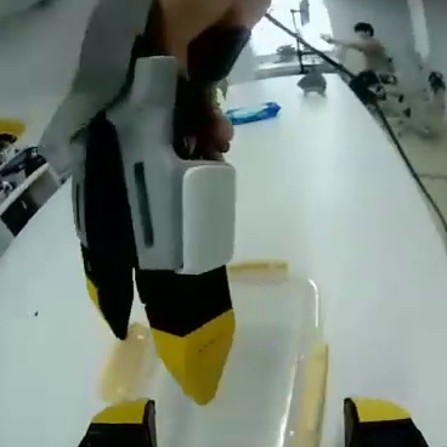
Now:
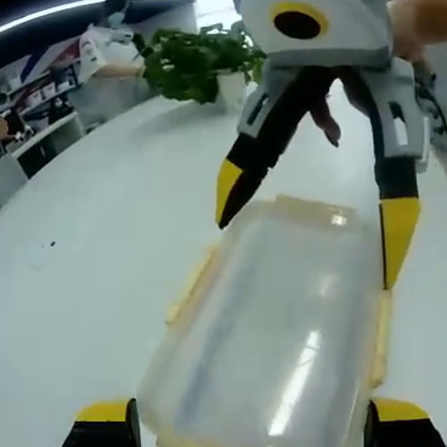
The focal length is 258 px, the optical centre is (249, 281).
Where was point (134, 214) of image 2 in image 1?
hidden
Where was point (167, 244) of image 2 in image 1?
hidden
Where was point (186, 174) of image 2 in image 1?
hidden
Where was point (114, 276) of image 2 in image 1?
[88, 343]
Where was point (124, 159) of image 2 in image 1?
hidden
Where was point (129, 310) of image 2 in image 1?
[102, 375]
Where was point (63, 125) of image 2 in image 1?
[39, 177]
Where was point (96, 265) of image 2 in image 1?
[72, 333]
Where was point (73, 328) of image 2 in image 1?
[62, 394]
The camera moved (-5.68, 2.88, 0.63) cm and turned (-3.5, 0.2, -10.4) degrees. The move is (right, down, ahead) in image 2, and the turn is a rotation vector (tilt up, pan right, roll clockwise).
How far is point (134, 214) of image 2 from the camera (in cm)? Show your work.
Match in image 1: hidden, so can't triangulate
Estimated depth: about 32.9 cm
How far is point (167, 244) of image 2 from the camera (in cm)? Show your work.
Match in image 1: hidden, so can't triangulate
Estimated depth: about 28.0 cm
